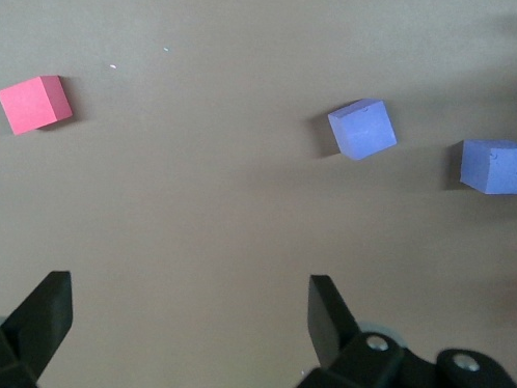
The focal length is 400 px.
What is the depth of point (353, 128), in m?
0.51
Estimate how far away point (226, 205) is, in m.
0.59
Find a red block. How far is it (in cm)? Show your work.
Location: (34, 104)
Edge pixels: (5, 114), (65, 93)
Span in pixels = √((65 - 5)² + (114 - 93)²) = 64 px
Real span ≈ 8.0 cm
Distance = focal length · real span / span in pixels = 400 · 8.0 / 64 = 50.0 cm
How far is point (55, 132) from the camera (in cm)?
57.1
